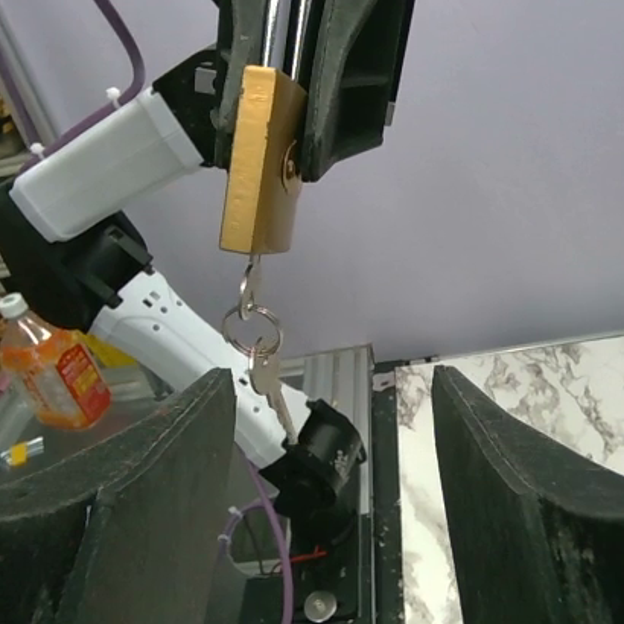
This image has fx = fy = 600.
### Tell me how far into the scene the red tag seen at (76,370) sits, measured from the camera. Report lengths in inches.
approximately 30.8 inches

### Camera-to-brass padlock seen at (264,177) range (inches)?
approximately 5.7 inches

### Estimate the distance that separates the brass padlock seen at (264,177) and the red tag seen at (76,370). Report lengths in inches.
approximately 29.0 inches

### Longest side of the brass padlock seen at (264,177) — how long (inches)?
approximately 1.7 inches

